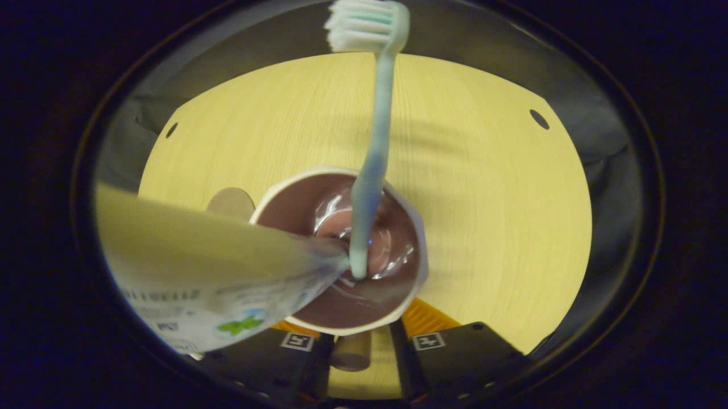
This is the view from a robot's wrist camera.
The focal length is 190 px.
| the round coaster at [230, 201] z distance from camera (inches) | 6.5 |
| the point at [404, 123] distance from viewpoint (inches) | 7.0 |
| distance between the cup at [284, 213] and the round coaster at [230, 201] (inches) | 5.5 |
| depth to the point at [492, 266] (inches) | 5.9 |
